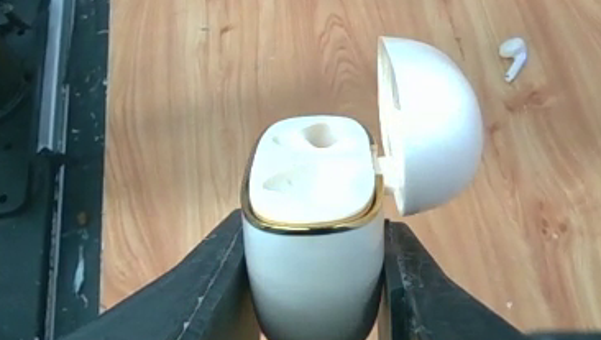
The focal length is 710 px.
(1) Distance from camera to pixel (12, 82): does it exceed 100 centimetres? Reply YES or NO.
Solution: NO
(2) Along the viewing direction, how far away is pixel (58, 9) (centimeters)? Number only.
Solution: 55.4
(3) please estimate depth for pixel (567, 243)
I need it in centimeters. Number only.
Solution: 40.3
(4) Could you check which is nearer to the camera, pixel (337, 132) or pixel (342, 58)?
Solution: pixel (337, 132)
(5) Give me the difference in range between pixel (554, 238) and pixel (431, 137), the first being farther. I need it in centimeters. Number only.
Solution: 30.4
